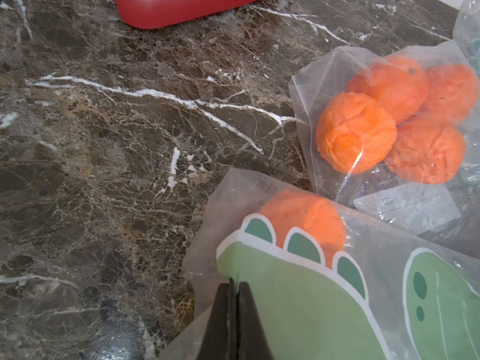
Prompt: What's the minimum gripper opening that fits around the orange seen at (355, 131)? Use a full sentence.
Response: A grasp on the orange seen at (355, 131) requires a jaw opening of about 6.7 centimetres.

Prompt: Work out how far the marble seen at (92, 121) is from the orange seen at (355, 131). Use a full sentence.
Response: The straight-line distance between the marble seen at (92, 121) and the orange seen at (355, 131) is 24.3 centimetres.

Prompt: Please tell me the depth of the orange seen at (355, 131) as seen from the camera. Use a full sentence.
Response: Seen from the camera, the orange seen at (355, 131) lies at a depth of 19.0 centimetres.

